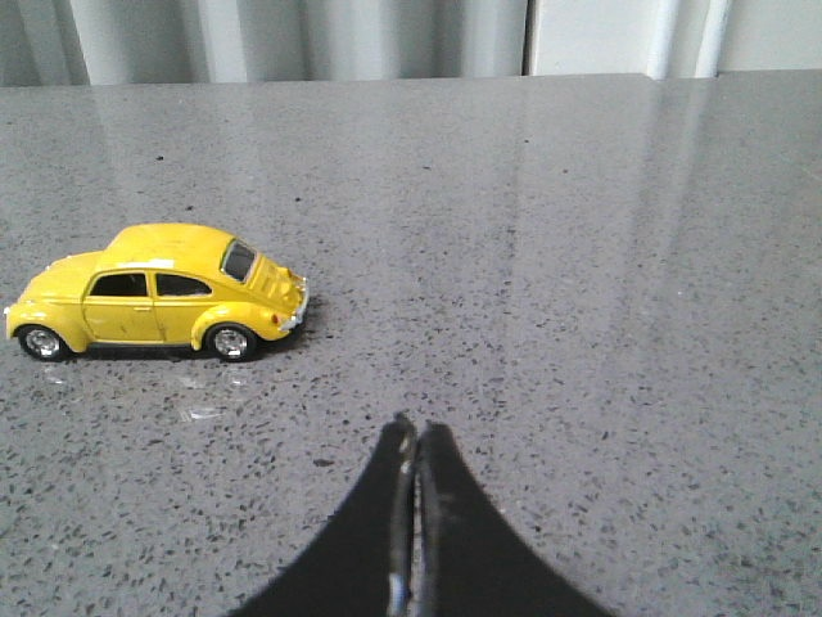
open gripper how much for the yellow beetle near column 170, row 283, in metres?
0.047 metres

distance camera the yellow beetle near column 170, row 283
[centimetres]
22.7 centimetres

